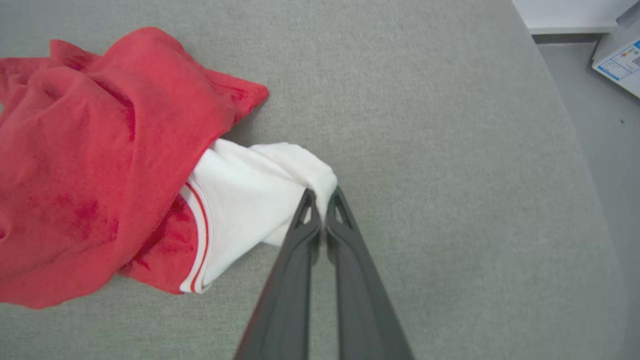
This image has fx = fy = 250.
Is pixel (x=500, y=198) less than 0.3 m out from the lens?
a) No
b) Yes
Answer: b
What's the depth of the garment at pixel (x=90, y=150) in this frame?
a) 0.72 m
b) 0.34 m
c) 1.54 m
d) 0.16 m
Answer: d
Of pixel (x=328, y=89) and pixel (x=120, y=108), which is a longer way from the camera?
a) pixel (x=120, y=108)
b) pixel (x=328, y=89)
Answer: b
How far does the garment at pixel (x=90, y=150) sit from pixel (x=379, y=235)?
a) 0.21 m
b) 0.69 m
c) 1.23 m
d) 0.38 m
Answer: a
Which is farther from the spot the photo was taken from, pixel (x=193, y=175) or pixel (x=379, y=235)?
a) pixel (x=193, y=175)
b) pixel (x=379, y=235)
Answer: b
how far away is pixel (x=75, y=169) from the camera in this shot
a) 1.03 m
b) 0.29 m
c) 0.55 m
d) 0.16 m
Answer: d
Find the distance between pixel (x=464, y=309) and the camera.
a) 0.08 m
b) 0.12 m
c) 0.18 m
d) 0.28 m
Answer: c
